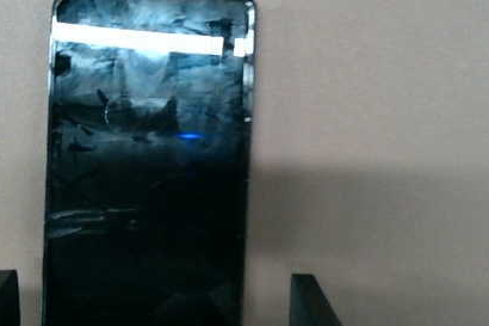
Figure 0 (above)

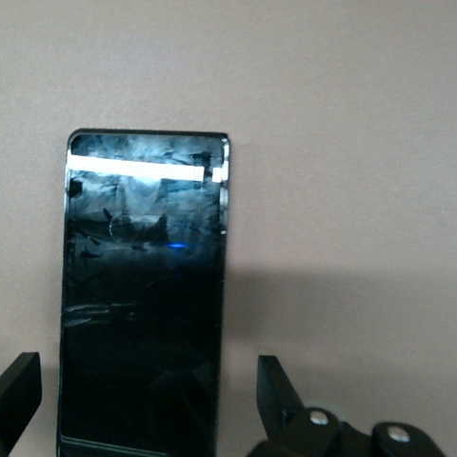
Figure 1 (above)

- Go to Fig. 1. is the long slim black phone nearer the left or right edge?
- left
